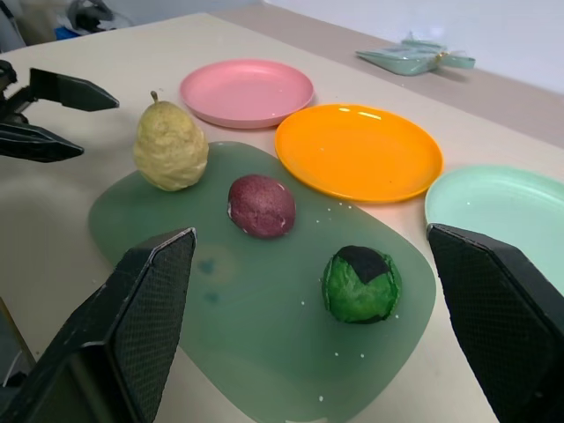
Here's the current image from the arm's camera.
From the camera's point of view, is the point at (38, 206) or the point at (352, 72) farther away?
A) the point at (352, 72)
B) the point at (38, 206)
-> A
From the camera's point of view, is the point at (281, 128) or the point at (99, 96) farther away?
A) the point at (99, 96)
B) the point at (281, 128)
-> B
From the camera's point of view, is the point at (148, 382) or the point at (300, 57) farther away?
A) the point at (148, 382)
B) the point at (300, 57)
-> B
